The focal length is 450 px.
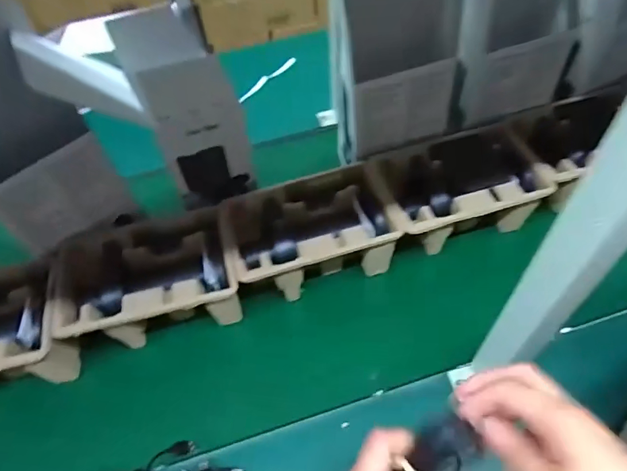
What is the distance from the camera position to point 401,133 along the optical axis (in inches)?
26.87

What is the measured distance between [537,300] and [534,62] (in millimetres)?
428

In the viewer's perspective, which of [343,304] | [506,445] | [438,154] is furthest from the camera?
[343,304]

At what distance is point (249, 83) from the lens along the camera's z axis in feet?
3.180

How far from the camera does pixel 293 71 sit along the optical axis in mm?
1015

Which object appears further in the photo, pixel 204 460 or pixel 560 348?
pixel 560 348

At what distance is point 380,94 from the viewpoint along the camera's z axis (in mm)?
631

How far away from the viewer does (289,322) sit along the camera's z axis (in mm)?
736

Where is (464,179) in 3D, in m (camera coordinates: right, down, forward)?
(0.218, -0.081, 0.658)

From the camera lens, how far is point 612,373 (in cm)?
58.8

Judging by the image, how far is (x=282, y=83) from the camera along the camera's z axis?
3.323ft

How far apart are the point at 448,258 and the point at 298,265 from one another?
290 millimetres

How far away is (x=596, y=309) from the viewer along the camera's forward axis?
81.5 cm

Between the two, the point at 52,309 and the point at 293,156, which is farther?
the point at 293,156

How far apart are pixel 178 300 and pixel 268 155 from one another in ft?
1.332

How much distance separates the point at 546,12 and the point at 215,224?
56.6cm

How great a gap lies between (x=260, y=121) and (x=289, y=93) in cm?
9.2

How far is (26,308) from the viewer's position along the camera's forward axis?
0.579 metres

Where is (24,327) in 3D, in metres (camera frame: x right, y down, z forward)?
(-0.354, 0.112, 0.556)

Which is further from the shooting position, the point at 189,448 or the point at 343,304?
the point at 343,304

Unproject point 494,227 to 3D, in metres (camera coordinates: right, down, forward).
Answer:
(0.286, -0.013, 0.718)

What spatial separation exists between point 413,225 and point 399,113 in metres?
0.172

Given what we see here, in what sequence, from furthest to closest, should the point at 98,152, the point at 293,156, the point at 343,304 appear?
the point at 293,156 > the point at 343,304 > the point at 98,152
